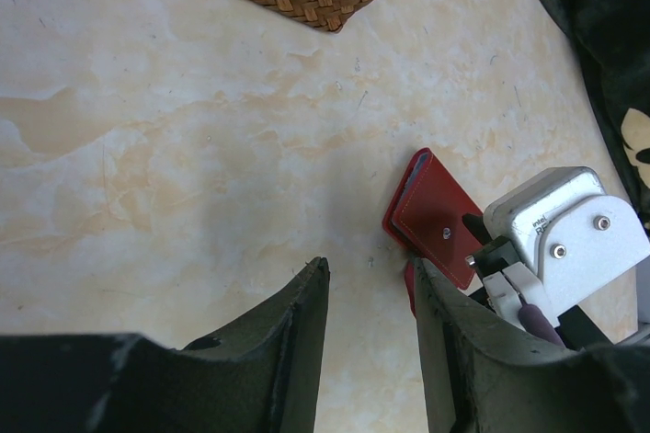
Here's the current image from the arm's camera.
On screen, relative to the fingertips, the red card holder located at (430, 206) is higher.
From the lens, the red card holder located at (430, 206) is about 31.4 centimetres away.
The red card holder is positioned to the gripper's right.
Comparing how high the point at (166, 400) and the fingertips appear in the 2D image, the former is lower.
